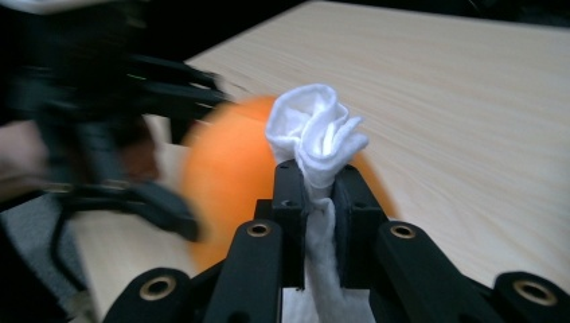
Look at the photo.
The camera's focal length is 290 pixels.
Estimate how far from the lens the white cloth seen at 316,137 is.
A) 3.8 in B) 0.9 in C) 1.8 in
A) 3.8 in

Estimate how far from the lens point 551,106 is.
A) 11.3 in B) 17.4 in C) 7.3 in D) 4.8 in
A) 11.3 in

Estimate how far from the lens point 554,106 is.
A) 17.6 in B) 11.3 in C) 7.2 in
B) 11.3 in

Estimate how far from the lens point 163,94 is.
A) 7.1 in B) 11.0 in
A) 7.1 in

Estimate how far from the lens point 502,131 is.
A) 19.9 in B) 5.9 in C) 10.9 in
C) 10.9 in

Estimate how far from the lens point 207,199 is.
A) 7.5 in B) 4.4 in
B) 4.4 in

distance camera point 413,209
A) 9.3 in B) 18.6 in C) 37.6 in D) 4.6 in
A) 9.3 in

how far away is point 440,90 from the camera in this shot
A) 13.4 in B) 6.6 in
A) 13.4 in

